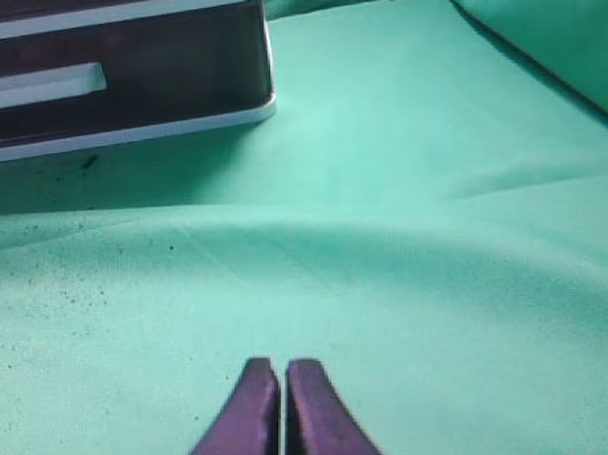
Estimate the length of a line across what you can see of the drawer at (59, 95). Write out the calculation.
True size ≈ 8.8 cm
Edges: (50, 35), (68, 149)
Size in the image = √((68 - 50)² + (149 - 35)²) = 115 px
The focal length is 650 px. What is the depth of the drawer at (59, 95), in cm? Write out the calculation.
Depth = focal length · true size / size in the image = 650 · 8.8 / 115 = 49.7 cm
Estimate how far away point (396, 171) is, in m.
0.42
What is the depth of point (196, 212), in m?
0.42
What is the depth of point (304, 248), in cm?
37.3
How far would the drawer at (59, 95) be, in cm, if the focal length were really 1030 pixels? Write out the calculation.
Depth = focal length · true size / size in the image = 1030 · 8.8 / 115 = 78.8 cm
